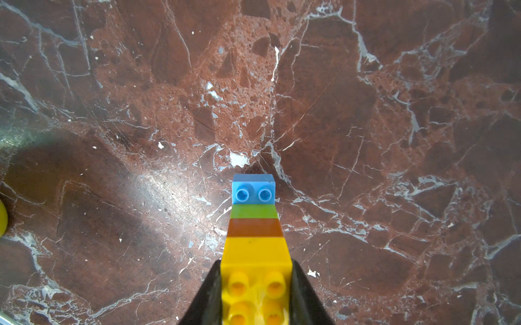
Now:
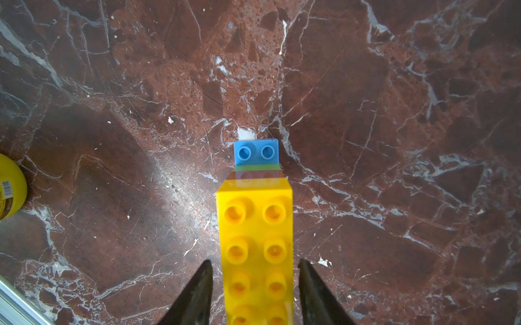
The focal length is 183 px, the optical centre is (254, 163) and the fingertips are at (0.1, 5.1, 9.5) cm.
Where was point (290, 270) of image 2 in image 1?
out of view
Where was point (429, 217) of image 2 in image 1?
[407, 231]
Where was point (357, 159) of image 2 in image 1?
[345, 181]
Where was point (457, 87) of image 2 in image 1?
[437, 115]
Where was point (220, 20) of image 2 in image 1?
[210, 44]
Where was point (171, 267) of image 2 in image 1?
[166, 284]
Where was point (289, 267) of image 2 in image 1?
out of view
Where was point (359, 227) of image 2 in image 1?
[344, 242]
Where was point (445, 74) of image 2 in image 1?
[427, 103]
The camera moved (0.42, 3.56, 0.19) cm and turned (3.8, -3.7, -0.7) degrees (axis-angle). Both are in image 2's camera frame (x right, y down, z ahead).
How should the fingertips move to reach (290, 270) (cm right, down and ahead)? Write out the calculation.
Same point in image 1: out of view, so can't triangulate
Depth by eye ≈ 7.9 cm
Right of the camera ≈ 1.5 cm
Down from the camera ≈ 4.3 cm
From the fingertips = (right, down, depth) − fingertips = (1.5, 4.3, 7.9) − (0.1, 5.1, 9.5) = (1.4, -0.8, -1.6) cm
Would closing now pinch that exact spot? maybe
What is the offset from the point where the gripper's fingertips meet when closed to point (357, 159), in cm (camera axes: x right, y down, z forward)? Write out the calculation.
Same point in image 1: (345, 181)
Lens distortion: small
With the camera's turn undone = (345, 181) rotated by (-3.8, 3.7, 0.7) degrees = (361, 195)
Shift in y = 195 − 159 = 36 px
Pixels from centre = 195 − 163 = 32 px
Depth = (focal length × move down − pixels from centre × move ahead) / shift = (183 × 3.56 − 32 × 0.19) / 36 = (651.48 − 6.08) / 36 = 645.4 / 36 = 17.9 cm
Right of the camera = (x − centre x) × depth / focal length = (357 − 254) × 17.9 / 183 = 10.1 cm
Down from the camera = (y − centre y) × depth / focal length = (159 − 163) × 17.9 / 183 = -0.4 cm
From the fingertips = (right, down, depth) − fingertips = (10.1, -0.4, 17.9) − (0.1, 5.1, 9.5) = (10.0, -5.5, 8.4) cm
Would closing now pinch that exact spot? no
